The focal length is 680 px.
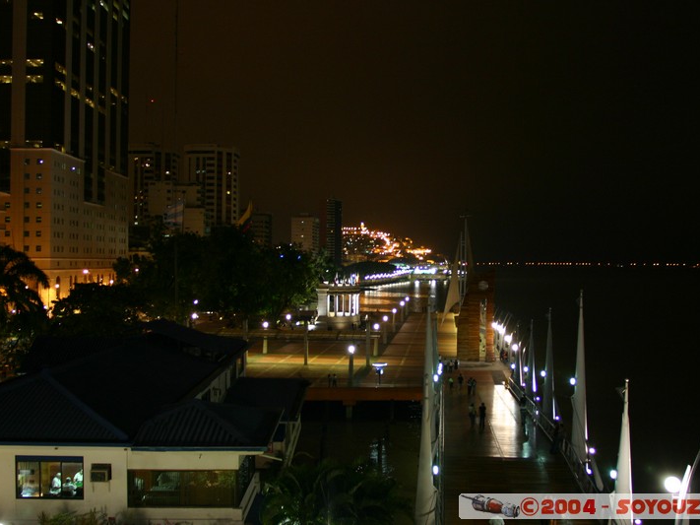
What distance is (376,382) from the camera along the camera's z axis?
38.0 meters

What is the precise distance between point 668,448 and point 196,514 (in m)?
35.7

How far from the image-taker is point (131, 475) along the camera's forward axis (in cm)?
1571

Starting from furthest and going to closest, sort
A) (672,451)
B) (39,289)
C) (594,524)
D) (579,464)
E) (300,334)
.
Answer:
(39,289) > (300,334) > (672,451) > (579,464) > (594,524)

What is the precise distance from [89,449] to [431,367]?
8564 mm

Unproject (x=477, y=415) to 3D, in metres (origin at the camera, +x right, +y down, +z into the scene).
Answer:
(5.76, 6.87, 30.42)

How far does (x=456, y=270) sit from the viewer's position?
217ft

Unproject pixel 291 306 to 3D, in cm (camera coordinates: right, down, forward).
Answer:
(-617, 473, 7242)

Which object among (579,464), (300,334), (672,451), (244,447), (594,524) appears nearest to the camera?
(244,447)

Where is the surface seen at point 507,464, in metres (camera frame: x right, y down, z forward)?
(5.45, 6.99, 23.37)

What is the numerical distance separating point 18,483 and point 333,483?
23.8 feet

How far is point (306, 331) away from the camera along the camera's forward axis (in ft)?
140

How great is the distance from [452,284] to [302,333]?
18.7m

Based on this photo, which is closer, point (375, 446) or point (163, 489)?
point (163, 489)

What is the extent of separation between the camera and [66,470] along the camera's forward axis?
1574cm

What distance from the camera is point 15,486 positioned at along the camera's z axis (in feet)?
51.3

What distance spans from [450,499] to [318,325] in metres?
46.6

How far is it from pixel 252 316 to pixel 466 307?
28462 mm

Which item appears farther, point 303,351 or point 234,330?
point 234,330

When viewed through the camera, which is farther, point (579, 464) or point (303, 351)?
point (303, 351)

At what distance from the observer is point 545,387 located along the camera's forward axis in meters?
32.5

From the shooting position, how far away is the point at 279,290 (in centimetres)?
6161

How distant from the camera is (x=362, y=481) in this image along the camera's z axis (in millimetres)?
14692
